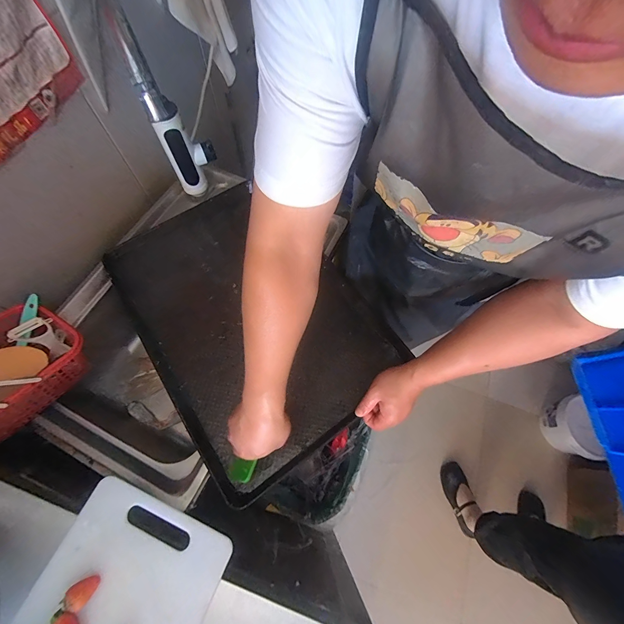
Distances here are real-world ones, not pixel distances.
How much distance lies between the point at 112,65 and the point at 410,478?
60.53 inches

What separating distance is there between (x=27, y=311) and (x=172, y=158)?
411 millimetres

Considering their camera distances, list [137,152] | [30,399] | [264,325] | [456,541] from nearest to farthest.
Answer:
1. [264,325]
2. [30,399]
3. [137,152]
4. [456,541]

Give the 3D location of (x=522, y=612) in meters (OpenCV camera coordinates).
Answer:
(0.714, 1.016, 1.020)

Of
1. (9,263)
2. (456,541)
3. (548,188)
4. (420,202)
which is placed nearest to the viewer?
(548,188)

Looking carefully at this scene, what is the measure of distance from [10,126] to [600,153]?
0.747 m

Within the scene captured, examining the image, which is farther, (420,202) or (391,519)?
(391,519)

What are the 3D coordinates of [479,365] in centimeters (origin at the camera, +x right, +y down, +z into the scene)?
(23.5, 7.5, 42.4)

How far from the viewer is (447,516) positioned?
3.907ft

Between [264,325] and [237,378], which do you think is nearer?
[264,325]

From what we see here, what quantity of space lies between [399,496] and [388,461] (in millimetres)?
135

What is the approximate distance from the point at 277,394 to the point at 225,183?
62.0cm

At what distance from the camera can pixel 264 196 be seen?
31.7 cm

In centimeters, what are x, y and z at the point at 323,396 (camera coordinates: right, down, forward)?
(2.1, 16.0, 56.8)

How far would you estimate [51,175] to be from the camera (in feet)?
1.884

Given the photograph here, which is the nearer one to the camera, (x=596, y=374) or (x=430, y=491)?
(x=596, y=374)

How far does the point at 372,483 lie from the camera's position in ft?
3.995

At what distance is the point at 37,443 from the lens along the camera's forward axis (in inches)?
20.91

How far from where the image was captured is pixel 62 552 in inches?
15.30

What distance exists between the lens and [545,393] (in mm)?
1246

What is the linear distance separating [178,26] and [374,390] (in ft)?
3.117

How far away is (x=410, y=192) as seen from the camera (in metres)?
0.265

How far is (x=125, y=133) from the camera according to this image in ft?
2.200
